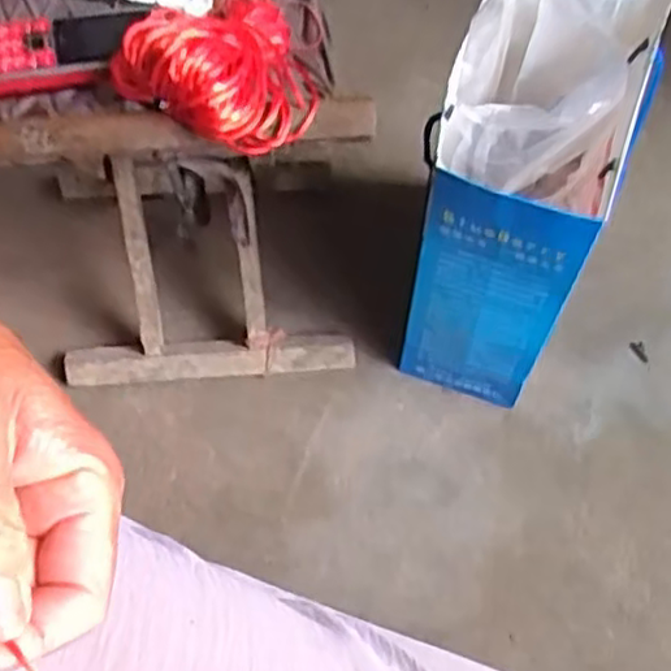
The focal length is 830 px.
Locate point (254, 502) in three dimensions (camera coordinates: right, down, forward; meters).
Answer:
(-0.072, 0.151, 0.723)

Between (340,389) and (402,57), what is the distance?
17.54 inches

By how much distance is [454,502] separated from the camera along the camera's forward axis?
0.74m

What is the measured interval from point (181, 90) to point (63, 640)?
377 millimetres

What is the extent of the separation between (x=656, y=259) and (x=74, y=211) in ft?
2.01

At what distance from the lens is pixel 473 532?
727 millimetres

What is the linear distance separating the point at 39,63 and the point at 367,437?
409 mm

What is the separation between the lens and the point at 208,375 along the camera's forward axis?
79.8 cm

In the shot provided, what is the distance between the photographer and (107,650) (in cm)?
27.9

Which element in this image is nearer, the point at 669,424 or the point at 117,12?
the point at 117,12

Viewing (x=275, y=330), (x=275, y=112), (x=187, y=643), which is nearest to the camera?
(x=187, y=643)

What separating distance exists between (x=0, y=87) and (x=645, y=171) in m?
0.66

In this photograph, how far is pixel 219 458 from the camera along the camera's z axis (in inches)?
29.14

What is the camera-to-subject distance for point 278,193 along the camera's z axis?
94.0 centimetres

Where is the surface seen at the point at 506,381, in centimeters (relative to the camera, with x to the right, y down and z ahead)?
(15.6, 4.5, 75.8)

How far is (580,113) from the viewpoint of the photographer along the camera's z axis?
1.864ft

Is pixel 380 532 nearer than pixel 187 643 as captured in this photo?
No

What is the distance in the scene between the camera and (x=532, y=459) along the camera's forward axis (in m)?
0.77

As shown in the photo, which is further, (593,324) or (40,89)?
(593,324)

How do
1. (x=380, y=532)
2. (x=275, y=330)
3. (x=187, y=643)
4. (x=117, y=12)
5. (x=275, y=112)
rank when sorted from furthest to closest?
1. (x=275, y=330)
2. (x=380, y=532)
3. (x=117, y=12)
4. (x=275, y=112)
5. (x=187, y=643)

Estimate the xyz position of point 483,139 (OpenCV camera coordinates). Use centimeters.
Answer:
(10.3, -13.3, 60.8)

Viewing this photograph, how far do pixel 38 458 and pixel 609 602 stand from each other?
0.60m

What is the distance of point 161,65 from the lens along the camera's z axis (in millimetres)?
517
